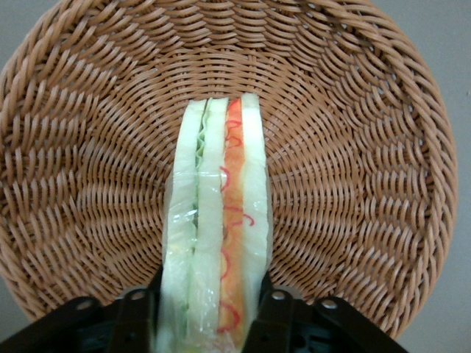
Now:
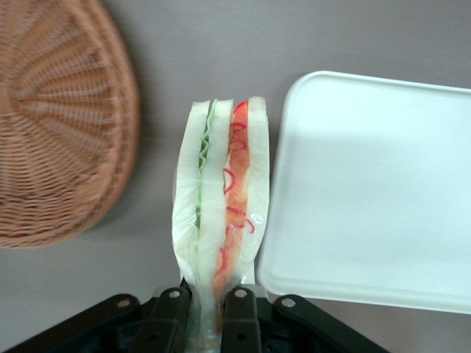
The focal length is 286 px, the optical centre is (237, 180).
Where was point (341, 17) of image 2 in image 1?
out of view
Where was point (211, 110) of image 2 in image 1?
moved
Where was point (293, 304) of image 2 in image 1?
on the gripper
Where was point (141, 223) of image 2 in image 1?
out of view
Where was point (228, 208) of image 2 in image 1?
moved
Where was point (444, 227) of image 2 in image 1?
out of view
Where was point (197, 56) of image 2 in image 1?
[458, 241]
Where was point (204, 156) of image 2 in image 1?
moved
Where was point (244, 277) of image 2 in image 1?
moved
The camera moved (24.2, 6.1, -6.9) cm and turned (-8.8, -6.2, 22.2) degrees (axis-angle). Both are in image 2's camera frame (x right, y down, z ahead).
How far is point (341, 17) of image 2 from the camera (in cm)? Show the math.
Match in image 1: out of view, so can't triangulate
Estimated depth ≈ 26.5 cm
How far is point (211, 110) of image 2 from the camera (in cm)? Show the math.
Match in image 1: it moved, so can't triangulate
Estimated depth ≈ 16.9 cm
